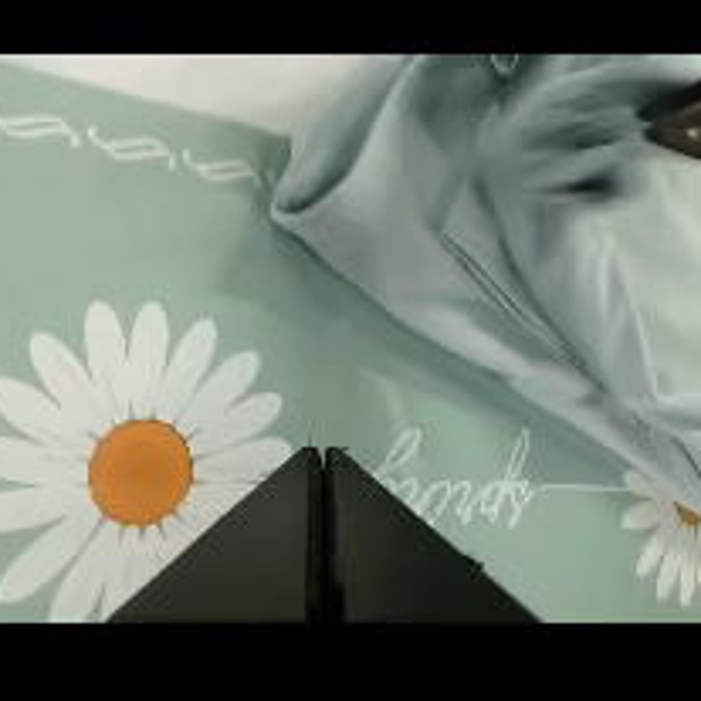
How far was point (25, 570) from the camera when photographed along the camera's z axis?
0.874 ft

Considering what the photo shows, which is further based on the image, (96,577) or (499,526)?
(499,526)

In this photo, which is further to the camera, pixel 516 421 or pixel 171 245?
pixel 516 421

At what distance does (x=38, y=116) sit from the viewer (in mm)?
269

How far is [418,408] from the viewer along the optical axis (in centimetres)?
35.1

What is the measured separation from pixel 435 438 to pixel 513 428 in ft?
0.148

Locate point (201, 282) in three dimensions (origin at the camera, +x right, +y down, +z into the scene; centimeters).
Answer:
(-5.5, -2.5, 30.0)

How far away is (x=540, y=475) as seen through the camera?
1.273ft

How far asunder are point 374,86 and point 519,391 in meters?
0.152

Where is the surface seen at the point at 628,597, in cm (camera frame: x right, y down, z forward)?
(14.3, 12.7, 42.1)

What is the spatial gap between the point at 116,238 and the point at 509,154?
179 millimetres

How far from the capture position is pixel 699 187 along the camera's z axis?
1.452ft

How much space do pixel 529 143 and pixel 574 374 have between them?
0.114 metres

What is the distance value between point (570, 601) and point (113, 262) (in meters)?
0.270

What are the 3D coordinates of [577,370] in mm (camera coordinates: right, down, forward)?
(111, 10, 402)

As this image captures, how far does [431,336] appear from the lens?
355 millimetres

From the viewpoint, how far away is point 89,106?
0.278 meters

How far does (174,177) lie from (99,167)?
1.06 inches

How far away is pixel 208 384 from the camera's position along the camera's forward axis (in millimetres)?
301

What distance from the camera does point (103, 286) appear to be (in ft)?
0.921
